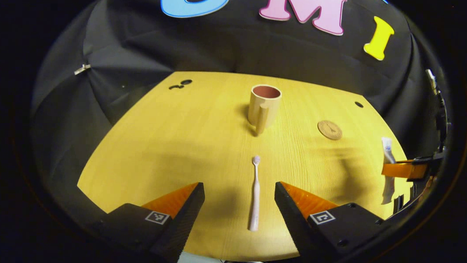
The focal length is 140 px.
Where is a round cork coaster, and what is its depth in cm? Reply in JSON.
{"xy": [329, 129], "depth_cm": 37.3}
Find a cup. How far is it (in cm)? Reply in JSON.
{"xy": [264, 93], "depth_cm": 37.6}
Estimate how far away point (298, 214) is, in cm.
7.7
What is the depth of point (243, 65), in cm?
60.8
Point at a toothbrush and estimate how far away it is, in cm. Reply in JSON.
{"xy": [256, 157], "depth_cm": 29.1}
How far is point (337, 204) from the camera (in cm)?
19.2
